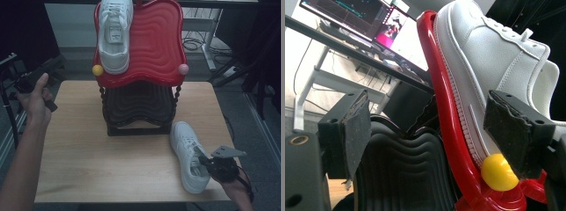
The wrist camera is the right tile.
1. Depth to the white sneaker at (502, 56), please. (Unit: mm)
209 millimetres
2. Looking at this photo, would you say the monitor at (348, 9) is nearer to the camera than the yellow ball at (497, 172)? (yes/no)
no
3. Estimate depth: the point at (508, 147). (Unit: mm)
89 millimetres
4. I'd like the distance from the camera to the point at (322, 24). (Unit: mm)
1312 millimetres
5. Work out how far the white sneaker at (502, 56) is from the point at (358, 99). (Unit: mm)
171 millimetres
